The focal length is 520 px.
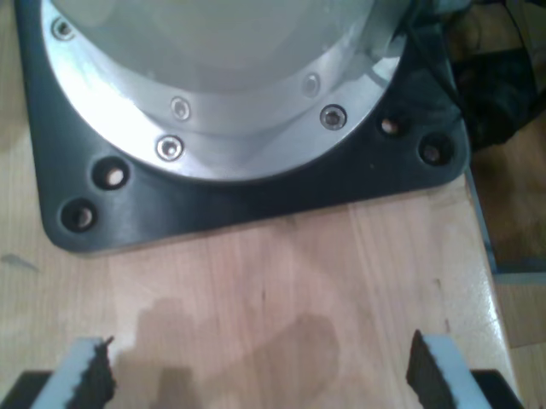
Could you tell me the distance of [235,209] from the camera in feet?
0.55

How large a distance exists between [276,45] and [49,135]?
118 mm

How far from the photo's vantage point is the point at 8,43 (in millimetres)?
191

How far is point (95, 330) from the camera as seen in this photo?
0.18 m

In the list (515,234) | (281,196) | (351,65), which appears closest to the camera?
(351,65)

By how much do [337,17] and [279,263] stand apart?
0.347 feet

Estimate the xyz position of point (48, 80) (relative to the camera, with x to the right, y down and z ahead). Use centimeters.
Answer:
(-7.9, -4.5, 18.3)

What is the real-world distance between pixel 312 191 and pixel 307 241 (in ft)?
0.07

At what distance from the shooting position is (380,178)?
0.18 metres

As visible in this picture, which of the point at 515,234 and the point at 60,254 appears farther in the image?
the point at 515,234

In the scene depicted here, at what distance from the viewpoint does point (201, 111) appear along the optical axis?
117 mm

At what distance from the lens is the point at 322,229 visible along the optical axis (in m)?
0.18

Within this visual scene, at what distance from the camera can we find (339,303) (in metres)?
0.18

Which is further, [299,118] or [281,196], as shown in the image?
[281,196]

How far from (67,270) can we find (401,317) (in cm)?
11.6

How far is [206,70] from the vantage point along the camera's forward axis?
96 mm

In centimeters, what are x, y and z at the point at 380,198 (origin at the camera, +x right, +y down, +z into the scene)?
(3.8, -0.4, 18.6)

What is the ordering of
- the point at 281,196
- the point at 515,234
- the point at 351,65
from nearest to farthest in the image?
the point at 351,65, the point at 281,196, the point at 515,234

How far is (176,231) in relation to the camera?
0.585ft

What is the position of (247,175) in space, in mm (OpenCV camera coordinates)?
(-8, -10, 162)

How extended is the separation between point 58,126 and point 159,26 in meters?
0.12

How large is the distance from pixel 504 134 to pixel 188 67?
0.449 feet

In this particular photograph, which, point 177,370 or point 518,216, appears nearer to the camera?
point 177,370
